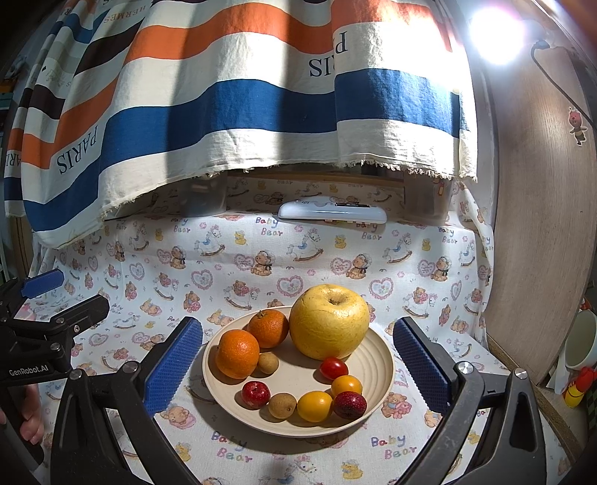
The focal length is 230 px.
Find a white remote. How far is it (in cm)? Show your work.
Location: (320, 207)
Opposite edges: (280, 206), (385, 212)
Apparent span = sqrt((385 - 280)**2 + (212 - 206)**2) = 105 px
Physical span ~ 13.4 cm
Depth = focal length * physical span / apparent span = 230 * 13.4 / 105 = 29.4 cm
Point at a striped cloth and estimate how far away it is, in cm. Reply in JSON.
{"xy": [141, 95], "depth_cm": 17.5}
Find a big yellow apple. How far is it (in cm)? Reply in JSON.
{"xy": [328, 320], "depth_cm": 21.3}
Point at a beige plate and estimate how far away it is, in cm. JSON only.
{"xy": [369, 362], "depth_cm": 22.3}
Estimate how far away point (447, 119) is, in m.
0.20
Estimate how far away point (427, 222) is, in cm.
30.2
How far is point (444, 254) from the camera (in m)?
0.29
